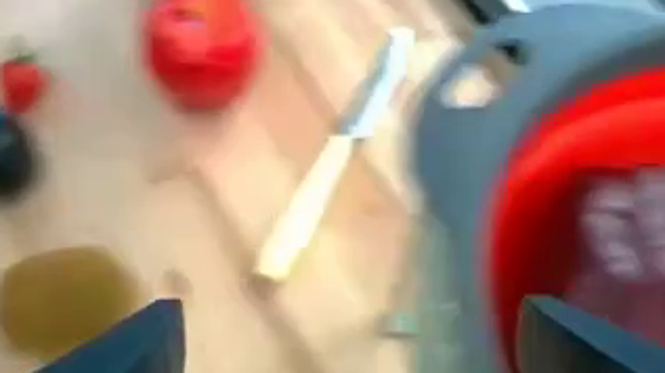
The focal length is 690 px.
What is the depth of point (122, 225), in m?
0.421
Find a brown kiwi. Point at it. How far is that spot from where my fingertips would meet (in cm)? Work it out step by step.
Where the fingertips would meet: pixel (368, 332), depth ≈ 10.9 cm
Brown kiwi: pixel (66, 288), depth ≈ 35.1 cm
Forward = object depth − fingertip depth = 35.1 − 10.9 = 24.2 cm
Right of the fingertips ≈ -13.2 cm
Down from the fingertips ≈ 1.8 cm
Total distance = √(forward² + right² + down²) = √(24.2² + (-13.2)² + 1.8²) = 27.6 cm
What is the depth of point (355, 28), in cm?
50.0
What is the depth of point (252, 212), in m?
0.427
